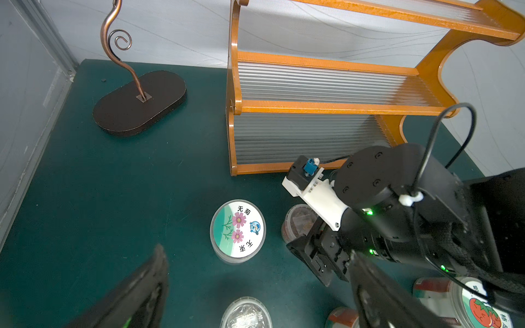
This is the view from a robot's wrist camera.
fingers to the container @ (x=298, y=222) forward along the tool axis (millimeters): 179
the container @ (x=298, y=222) horizontal offset from tool tip (millimeters; positive means left): -68
